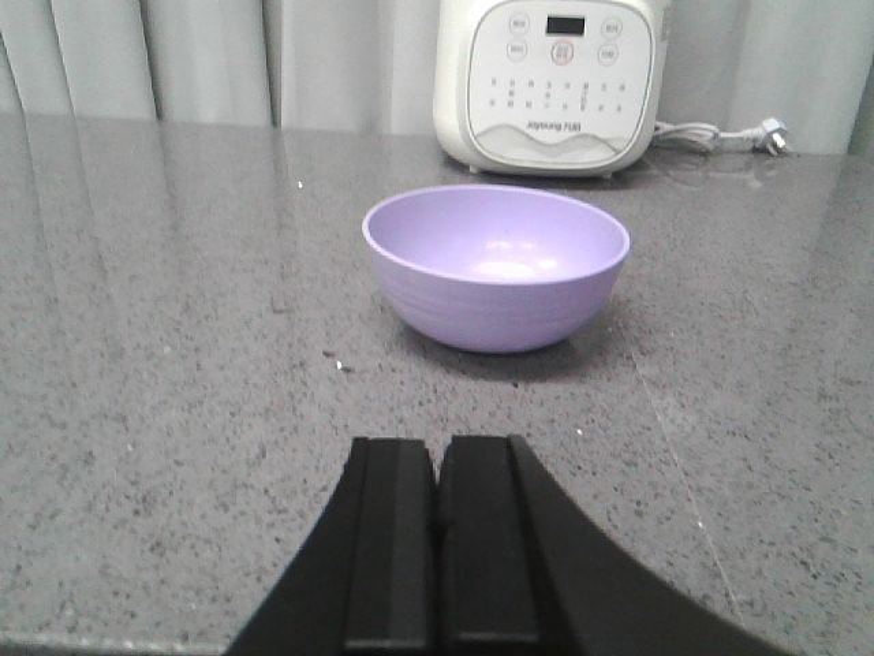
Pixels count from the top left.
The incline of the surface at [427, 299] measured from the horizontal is 74 deg.
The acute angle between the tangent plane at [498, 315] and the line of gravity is 17 deg.
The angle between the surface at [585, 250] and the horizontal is 62 deg.
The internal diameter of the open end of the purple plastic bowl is 13.1 cm.
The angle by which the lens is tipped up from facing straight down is 61 deg.
